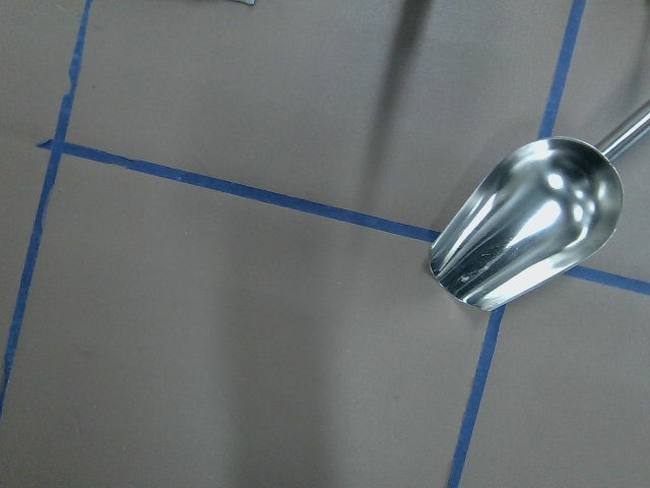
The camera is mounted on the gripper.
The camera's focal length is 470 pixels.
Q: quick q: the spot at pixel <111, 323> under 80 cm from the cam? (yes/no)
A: Yes.
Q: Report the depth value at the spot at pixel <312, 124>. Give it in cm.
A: 39.5 cm.
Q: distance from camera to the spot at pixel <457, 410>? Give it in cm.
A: 39.2 cm.
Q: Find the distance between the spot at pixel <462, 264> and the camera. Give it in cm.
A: 37.6 cm.
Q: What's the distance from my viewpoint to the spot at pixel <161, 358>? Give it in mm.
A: 407 mm.
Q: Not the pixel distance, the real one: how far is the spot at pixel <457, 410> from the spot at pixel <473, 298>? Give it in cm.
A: 9.7 cm.
